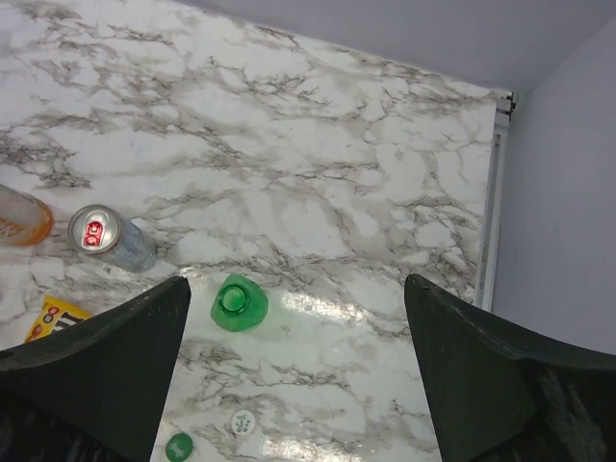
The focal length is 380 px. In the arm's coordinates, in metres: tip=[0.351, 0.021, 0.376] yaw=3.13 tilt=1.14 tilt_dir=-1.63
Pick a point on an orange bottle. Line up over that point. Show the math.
Orange bottle: at (26, 220)
Going straight down, the gripper lands at: (279, 320)
Offset right in the image: about -0.297 m
Offset up in the image: about 0.112 m
Image right, in the arm's axes = (cos(yaw), sin(yaw)) = (cos(3.13), sin(3.13)) = (-1.000, 0.012)
Image up, in the arm's axes = (-sin(yaw), cos(yaw)) = (-0.012, -1.000)
Move = offset right * image right + offset up * image up = -0.297 * (-1.000, 0.012) + 0.112 * (-0.012, -1.000) = (0.296, -0.116) m
New position = tip + move = (0.351, 0.021) + (0.296, -0.116) = (0.647, -0.095) m
Length of the move = sqrt(0.296^2 + (-0.116)^2) = 0.318 m
Lined up to begin with (within 0.02 m)? 0.318 >= 0.02, so no
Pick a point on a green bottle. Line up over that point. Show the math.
Green bottle: at (241, 303)
Going straight down, the gripper lands at: (279, 320)
Offset right in the image: about -0.040 m
Offset up in the image: about 0.012 m
Image right, in the arm's axes = (cos(yaw), sin(yaw)) = (cos(3.13), sin(3.13)) = (-1.000, 0.012)
Image up, in the arm's axes = (-sin(yaw), cos(yaw)) = (-0.012, -1.000)
Move = offset right * image right + offset up * image up = -0.040 * (-1.000, 0.012) + 0.012 * (-0.012, -1.000) = (0.040, -0.012) m
New position = tip + move = (0.351, 0.021) + (0.040, -0.012) = (0.391, 0.009) m
Length of the move = sqrt(0.040^2 + (-0.012)^2) = 0.042 m
Lined up to begin with (within 0.02 m)? 0.042 >= 0.02, so no
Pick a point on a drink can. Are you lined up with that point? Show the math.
Drink can: at (101, 233)
Going straight down, the gripper lands at: (279, 320)
Offset right in the image: about -0.179 m
Offset up in the image: about 0.079 m
Image right, in the arm's axes = (cos(yaw), sin(yaw)) = (cos(3.13), sin(3.13)) = (-1.000, 0.012)
Image up, in the arm's axes = (-sin(yaw), cos(yaw)) = (-0.012, -1.000)
Move = offset right * image right + offset up * image up = -0.179 * (-1.000, 0.012) + 0.079 * (-0.012, -1.000) = (0.178, -0.081) m
New position = tip + move = (0.351, 0.021) + (0.178, -0.081) = (0.529, -0.060) m
Length of the move = sqrt(0.178^2 + (-0.081)^2) = 0.196 m
Lined up (within 0.02 m)? 0.196 >= 0.02, so no
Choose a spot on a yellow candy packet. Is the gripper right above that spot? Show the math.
Yellow candy packet: at (59, 315)
Going straight down, the gripper lands at: (279, 320)
Offset right in the image: about -0.270 m
Offset up in the image: about 0.007 m
Image right, in the arm's axes = (cos(yaw), sin(yaw)) = (cos(3.13), sin(3.13)) = (-1.000, 0.012)
Image up, in the arm's axes = (-sin(yaw), cos(yaw)) = (-0.012, -1.000)
Move = offset right * image right + offset up * image up = -0.270 * (-1.000, 0.012) + 0.007 * (-0.012, -1.000) = (0.270, -0.010) m
New position = tip + move = (0.351, 0.021) + (0.270, -0.010) = (0.621, 0.011) m
Length of the move = sqrt(0.270^2 + (-0.010)^2) = 0.270 m
Lined up (within 0.02 m)? 0.270 >= 0.02, so no
